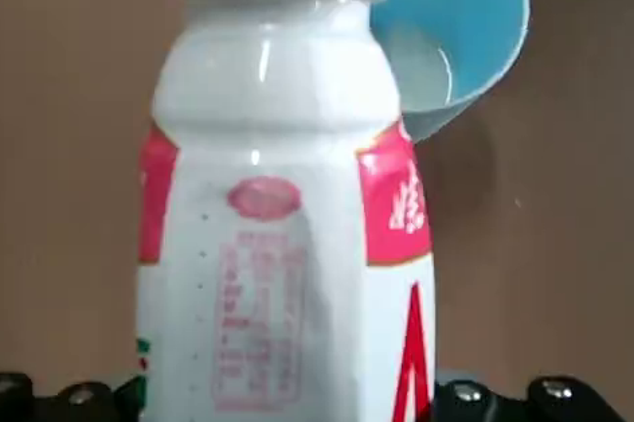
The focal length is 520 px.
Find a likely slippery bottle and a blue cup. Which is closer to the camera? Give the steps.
Likely slippery bottle: at (286, 272), depth ≈ 8.4 cm
Blue cup: at (450, 24), depth ≈ 22.5 cm
Depths: 8.4 < 22.5
Closer to the camera: likely slippery bottle
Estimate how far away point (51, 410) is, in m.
0.098
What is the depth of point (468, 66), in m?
0.219
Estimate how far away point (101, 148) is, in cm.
24.8
